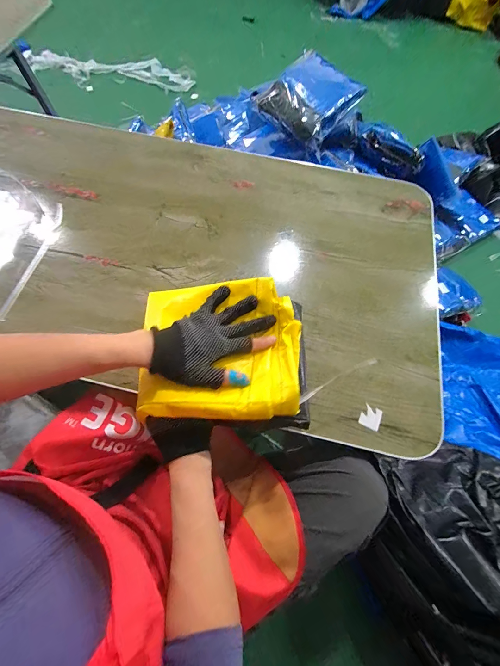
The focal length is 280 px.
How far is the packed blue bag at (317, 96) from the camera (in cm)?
78.1
